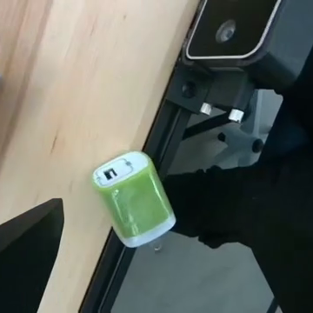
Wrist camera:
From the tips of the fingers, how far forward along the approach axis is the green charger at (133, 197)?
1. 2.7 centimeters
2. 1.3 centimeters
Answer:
2
